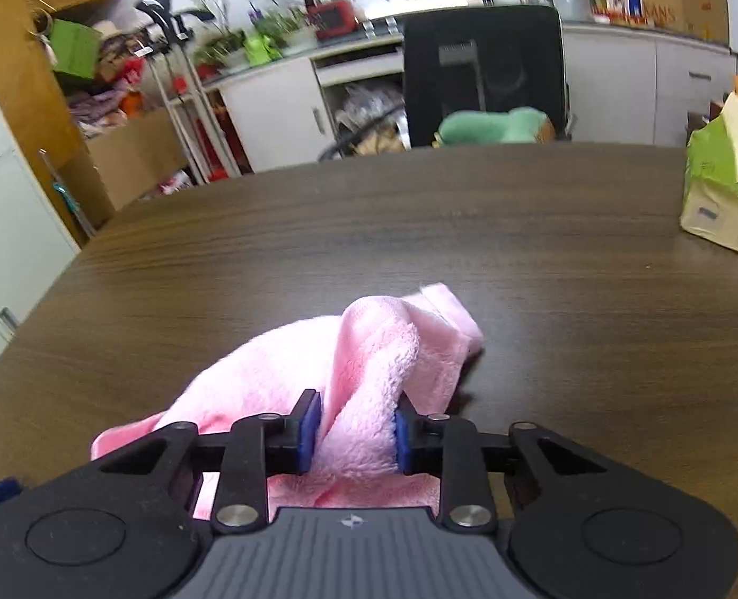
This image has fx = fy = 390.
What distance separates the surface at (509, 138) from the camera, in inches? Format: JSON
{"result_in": 29}
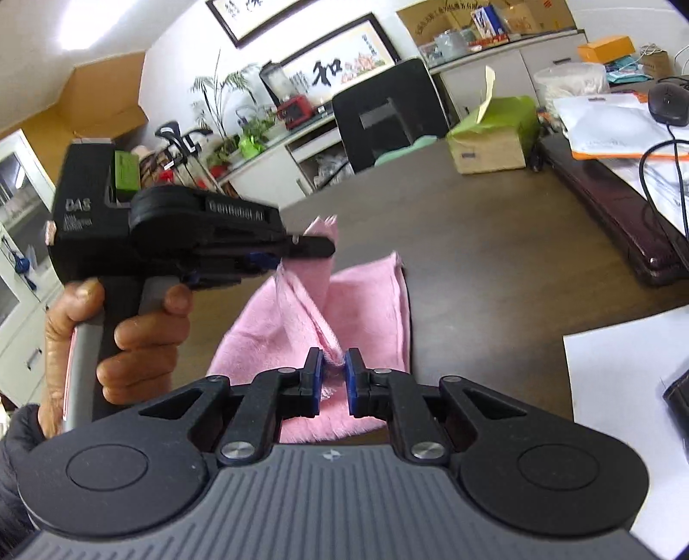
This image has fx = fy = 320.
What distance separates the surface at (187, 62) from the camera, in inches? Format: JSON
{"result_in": 69}
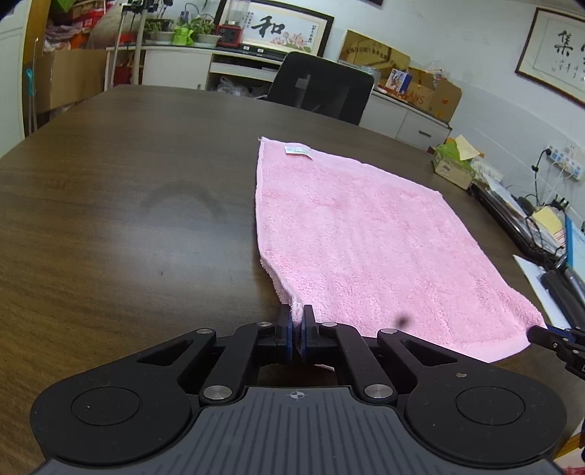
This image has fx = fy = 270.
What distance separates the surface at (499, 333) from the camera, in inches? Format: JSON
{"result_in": 8}
